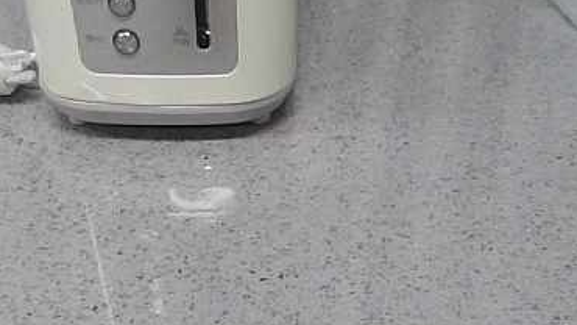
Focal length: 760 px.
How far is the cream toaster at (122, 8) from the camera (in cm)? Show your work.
Real span: about 14.2 cm
Edge pixels: (27, 8), (295, 8)
Apparent span = 295 - 27 = 268 px
Depth = focal length * real span / apparent span = 760 * 14.2 / 268 = 40.3 cm
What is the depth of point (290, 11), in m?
0.423
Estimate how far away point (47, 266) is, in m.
0.357
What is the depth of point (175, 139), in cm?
44.9
